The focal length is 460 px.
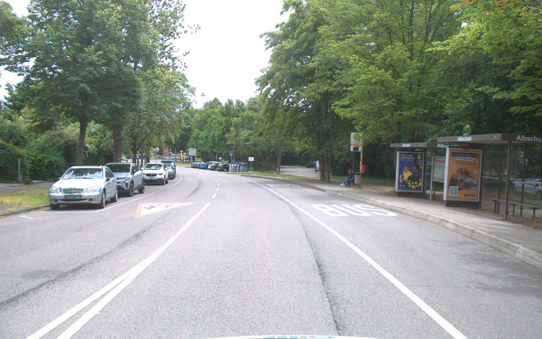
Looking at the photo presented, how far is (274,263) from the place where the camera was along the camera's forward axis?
23.7 feet

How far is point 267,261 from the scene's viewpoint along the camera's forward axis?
24.3ft

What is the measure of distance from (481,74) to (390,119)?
503 cm

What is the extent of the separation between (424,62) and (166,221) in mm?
16222

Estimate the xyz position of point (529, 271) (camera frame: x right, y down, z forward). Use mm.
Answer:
(3776, 1480, 6766)

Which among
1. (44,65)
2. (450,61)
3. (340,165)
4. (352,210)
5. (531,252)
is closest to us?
(531,252)

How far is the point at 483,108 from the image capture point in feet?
90.5

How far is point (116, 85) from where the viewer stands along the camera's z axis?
23.0m

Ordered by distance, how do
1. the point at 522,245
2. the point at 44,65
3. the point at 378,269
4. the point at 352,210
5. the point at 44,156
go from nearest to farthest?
the point at 378,269 → the point at 522,245 → the point at 352,210 → the point at 44,65 → the point at 44,156

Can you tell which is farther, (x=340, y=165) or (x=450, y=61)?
(x=340, y=165)

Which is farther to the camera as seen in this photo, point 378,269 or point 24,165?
point 24,165

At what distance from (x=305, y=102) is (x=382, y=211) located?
24268mm

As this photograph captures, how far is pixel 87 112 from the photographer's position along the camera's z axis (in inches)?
834

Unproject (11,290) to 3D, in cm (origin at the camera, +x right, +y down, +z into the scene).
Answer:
(-329, 147, 568)

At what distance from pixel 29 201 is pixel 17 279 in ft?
35.6

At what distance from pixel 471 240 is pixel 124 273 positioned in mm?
6843

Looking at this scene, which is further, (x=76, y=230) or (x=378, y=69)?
(x=378, y=69)

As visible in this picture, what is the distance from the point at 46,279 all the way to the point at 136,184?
1658cm

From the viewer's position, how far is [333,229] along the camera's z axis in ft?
35.4

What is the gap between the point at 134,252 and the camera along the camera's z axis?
807cm

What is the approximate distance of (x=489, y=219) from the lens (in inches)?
496

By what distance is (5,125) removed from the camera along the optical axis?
29236 millimetres

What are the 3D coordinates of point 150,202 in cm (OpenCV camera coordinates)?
(-492, 134, 1790)
